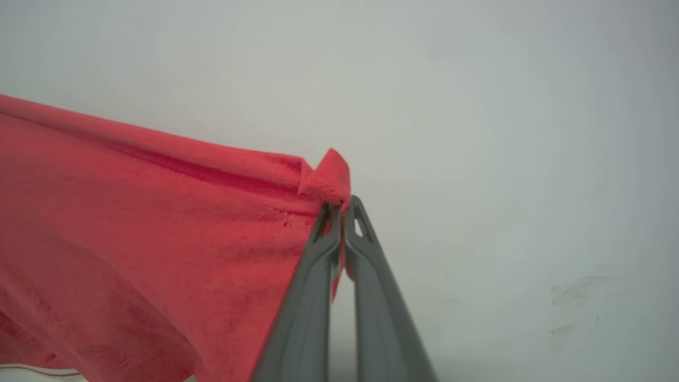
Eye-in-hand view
Looking at this photo, what's the depth of the spot at pixel (358, 166)? Roughly is fine.
0.35 meters.

Looking at this photo, what's the depth of the spot at pixel (419, 59)? Roughly is fine.
0.31 meters.

Looking at this photo, what's the depth of the spot at pixel (176, 17)? Roughly is fine.
0.30 meters.

Looking at this photo, what's the depth of the spot at pixel (357, 127)? Roughly is fine.
0.34 meters.

Looking at this photo, what's the depth of the spot at pixel (403, 224)? Roughly is fine.
0.38 meters.

